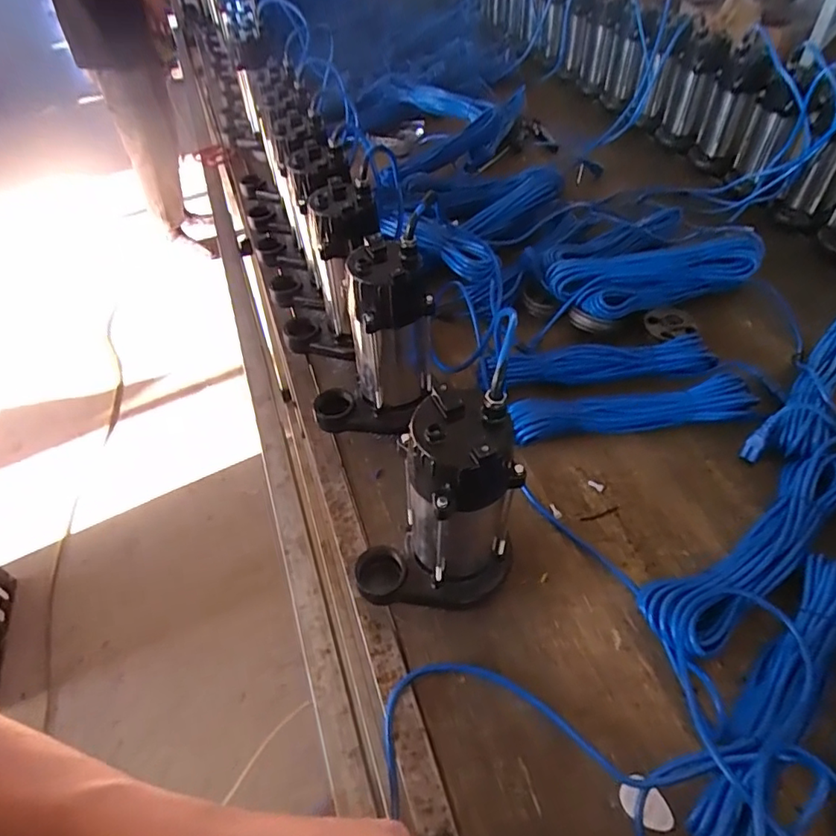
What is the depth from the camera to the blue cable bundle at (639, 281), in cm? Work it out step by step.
Edges: (544, 289), (764, 250)
Real size across the view ≈ 36.6 cm
Apparent size = √((764 - 544)² + (289 - 250)²) = 223 px
Focal length ≈ 550 px
Distance from the camera = focal length × real size / apparent size = 550 × 36.6 / 223 = 90.3 cm
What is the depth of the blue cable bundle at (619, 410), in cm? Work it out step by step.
Edges: (513, 428), (756, 396)
Real size across the view ≈ 34.1 cm
Apparent size = √((756 - 513)² + (428 - 396)²) = 245 px
Distance from the camera = focal length × real size / apparent size = 550 × 34.1 / 245 = 76.6 cm
